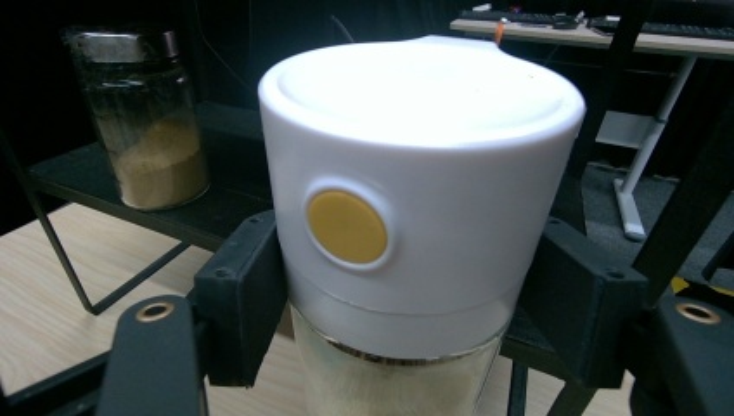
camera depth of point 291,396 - 30.0 cm.
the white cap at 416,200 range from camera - 5.4 cm.
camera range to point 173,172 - 23.4 cm.
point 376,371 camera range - 7.8 cm.
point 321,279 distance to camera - 7.0 cm.
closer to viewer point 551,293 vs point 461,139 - Point 461,139.
